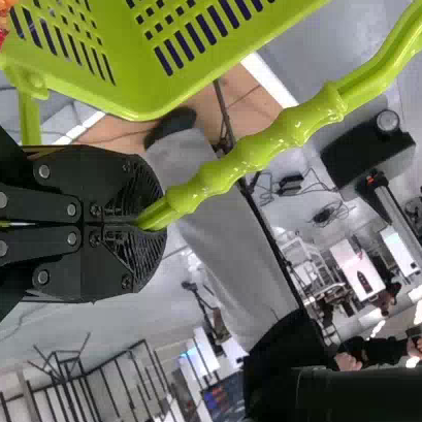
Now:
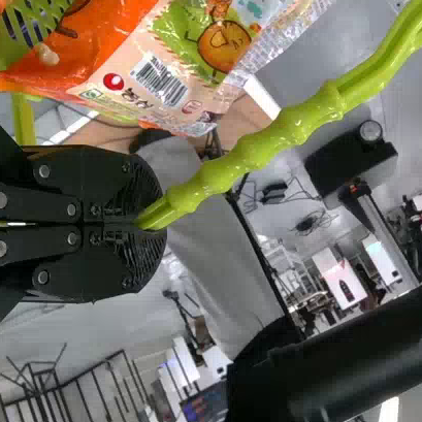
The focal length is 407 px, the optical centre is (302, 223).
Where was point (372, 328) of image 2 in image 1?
moved
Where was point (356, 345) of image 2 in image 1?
moved
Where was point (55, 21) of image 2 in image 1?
moved
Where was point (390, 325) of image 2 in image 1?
moved
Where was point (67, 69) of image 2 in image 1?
moved
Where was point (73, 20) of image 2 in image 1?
moved
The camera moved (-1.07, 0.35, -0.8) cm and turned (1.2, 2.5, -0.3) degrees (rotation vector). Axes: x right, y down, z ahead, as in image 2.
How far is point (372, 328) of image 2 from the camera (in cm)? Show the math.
Match in image 1: it moved, so can't triangulate
Estimated depth ≈ 34.5 cm
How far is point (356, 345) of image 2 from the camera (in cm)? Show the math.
Match in image 1: it moved, so can't triangulate
Estimated depth ≈ 33.7 cm
